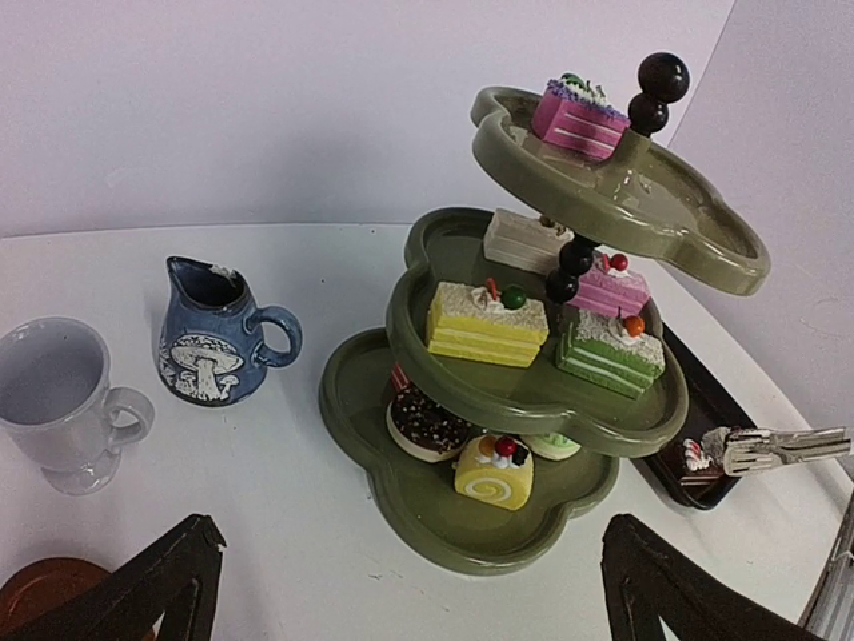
(1) To come at the white mug from its side facing away from the gripper, should you approach it from its right or left, in the camera's view?
Solution: Left
(2) If someone crossed the white mug over to the gripper's opposite side, would it move right or left as seen by the camera?
Solution: Right
